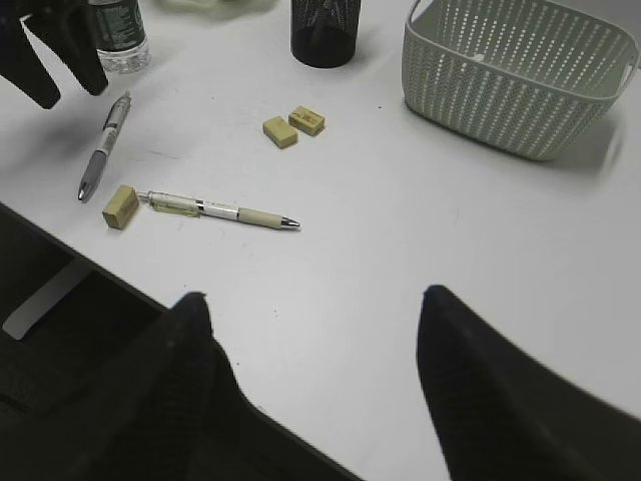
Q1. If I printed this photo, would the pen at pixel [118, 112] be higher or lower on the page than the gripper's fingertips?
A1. Higher

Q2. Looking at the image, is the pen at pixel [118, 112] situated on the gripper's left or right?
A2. Left

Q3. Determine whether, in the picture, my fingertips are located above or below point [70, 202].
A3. Below

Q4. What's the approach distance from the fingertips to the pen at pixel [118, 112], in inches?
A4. 15.8 inches

